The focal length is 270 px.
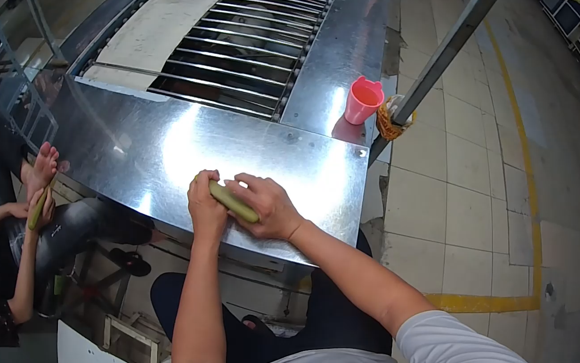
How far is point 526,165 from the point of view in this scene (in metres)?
1.546

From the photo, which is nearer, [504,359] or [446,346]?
[504,359]

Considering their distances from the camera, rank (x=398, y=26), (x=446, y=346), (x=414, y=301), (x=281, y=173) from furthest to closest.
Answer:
(x=398, y=26), (x=281, y=173), (x=414, y=301), (x=446, y=346)

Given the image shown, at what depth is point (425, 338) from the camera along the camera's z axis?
0.921 feet

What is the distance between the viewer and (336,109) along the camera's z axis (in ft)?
2.196

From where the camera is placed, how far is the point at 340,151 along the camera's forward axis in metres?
0.623

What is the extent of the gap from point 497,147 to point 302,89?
1.786m

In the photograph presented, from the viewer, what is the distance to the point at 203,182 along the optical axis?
494 mm

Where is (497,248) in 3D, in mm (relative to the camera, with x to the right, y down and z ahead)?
(1289, 464, 1329)

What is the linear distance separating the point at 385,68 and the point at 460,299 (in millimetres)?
1630

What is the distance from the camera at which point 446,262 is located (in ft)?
4.181

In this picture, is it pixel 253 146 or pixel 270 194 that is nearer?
pixel 270 194

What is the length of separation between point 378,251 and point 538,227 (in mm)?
1367

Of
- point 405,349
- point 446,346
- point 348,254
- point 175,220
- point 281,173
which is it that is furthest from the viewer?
point 281,173

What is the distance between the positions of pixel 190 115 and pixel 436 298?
140.1 cm

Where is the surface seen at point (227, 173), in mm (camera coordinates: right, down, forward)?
(-136, -16, 580)

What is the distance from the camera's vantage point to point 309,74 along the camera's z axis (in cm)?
71.2

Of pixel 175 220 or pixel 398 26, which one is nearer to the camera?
pixel 175 220

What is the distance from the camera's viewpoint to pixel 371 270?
41.2 cm

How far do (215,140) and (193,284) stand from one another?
0.327 metres

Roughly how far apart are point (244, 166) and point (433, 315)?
463 mm

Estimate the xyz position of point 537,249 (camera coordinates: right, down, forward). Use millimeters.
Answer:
(1744, 547, 1324)

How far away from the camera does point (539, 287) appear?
1.210 m
